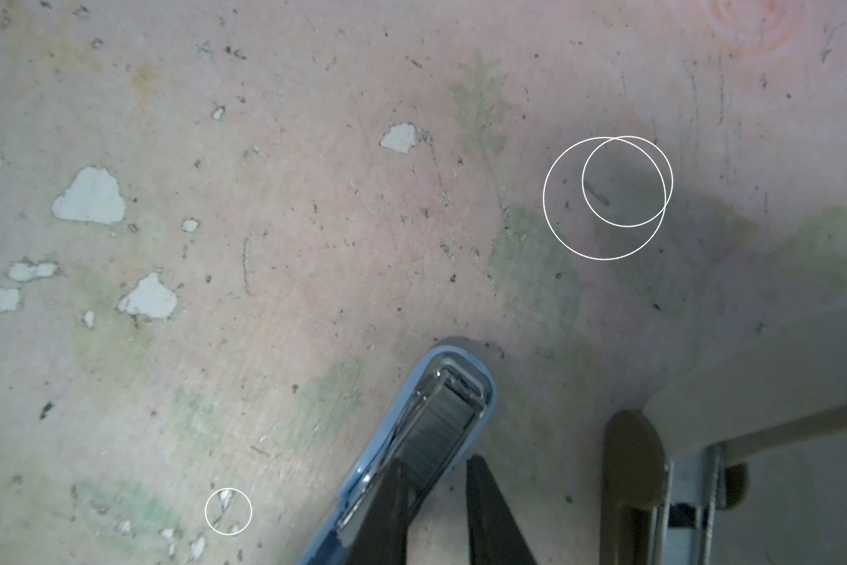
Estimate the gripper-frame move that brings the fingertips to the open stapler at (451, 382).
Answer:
right: 0.3 in; up: 0.3 in; forward: 1.0 in
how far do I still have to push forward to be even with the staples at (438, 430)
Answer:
0.7 in
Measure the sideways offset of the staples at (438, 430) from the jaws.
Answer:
right: 0.1 in
